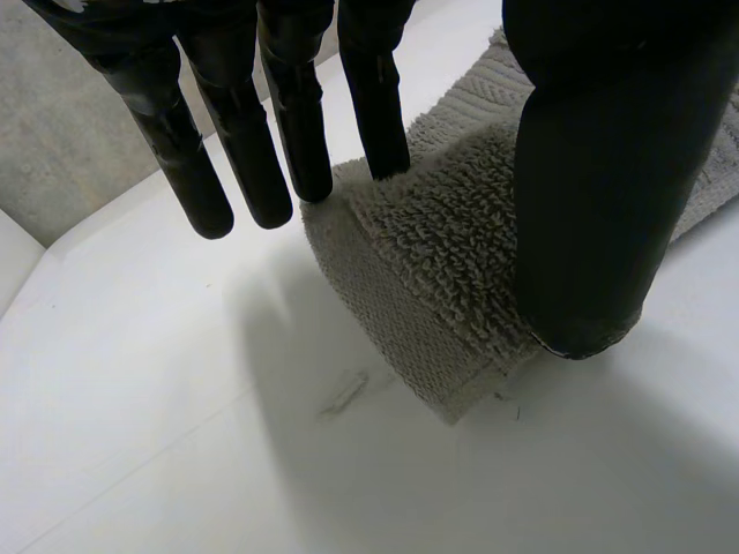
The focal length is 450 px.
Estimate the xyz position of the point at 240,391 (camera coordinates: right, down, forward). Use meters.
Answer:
(-0.045, 0.038, 0.156)

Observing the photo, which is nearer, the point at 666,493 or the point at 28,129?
the point at 666,493

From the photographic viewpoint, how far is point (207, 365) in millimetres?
178

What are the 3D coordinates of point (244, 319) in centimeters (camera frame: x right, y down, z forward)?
(-5.3, 1.6, 19.1)

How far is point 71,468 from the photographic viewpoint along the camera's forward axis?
172 mm

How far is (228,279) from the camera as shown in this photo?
22.7 cm

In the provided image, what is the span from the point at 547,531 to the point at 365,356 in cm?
7.0

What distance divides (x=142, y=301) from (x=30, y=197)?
441 millimetres

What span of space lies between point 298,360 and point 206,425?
3.8 cm

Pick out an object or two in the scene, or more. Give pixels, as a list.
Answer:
- towel [449,253]

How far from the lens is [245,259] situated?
236 millimetres

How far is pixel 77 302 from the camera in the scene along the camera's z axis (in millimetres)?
325

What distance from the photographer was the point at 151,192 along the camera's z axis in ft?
1.617

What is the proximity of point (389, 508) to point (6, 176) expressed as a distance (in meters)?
0.660

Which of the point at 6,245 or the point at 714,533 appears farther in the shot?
the point at 6,245

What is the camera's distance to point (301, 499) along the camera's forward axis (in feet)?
0.368

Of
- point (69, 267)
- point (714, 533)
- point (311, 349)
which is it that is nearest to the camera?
point (714, 533)

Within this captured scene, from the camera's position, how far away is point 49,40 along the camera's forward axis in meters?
0.511
